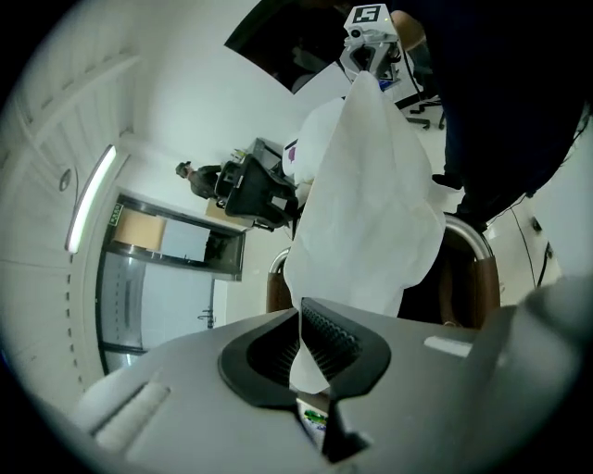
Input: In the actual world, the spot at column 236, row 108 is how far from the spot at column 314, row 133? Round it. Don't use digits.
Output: One hundred thirty-eight centimetres.
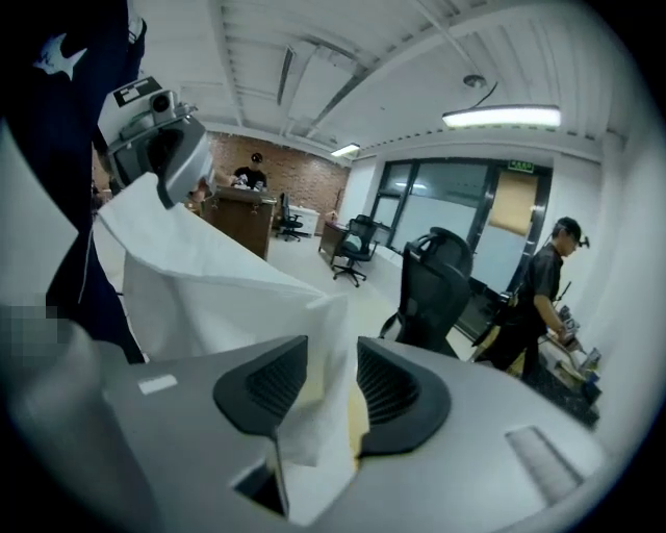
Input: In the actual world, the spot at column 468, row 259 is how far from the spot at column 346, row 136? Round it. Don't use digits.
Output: Four hundred twelve centimetres.
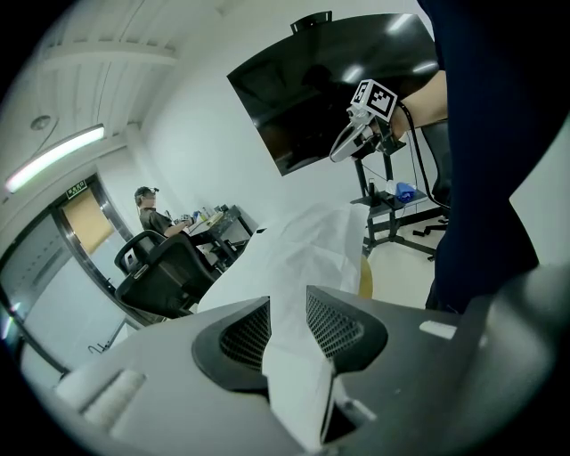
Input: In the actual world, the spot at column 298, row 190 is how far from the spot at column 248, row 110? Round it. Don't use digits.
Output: Eighty-two centimetres.
